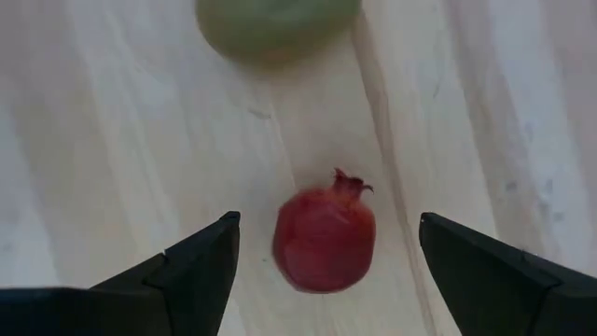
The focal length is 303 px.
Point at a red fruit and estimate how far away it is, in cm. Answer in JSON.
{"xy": [325, 240], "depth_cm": 11.9}
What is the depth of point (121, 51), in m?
0.16
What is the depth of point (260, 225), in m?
0.16
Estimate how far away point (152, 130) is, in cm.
16.0
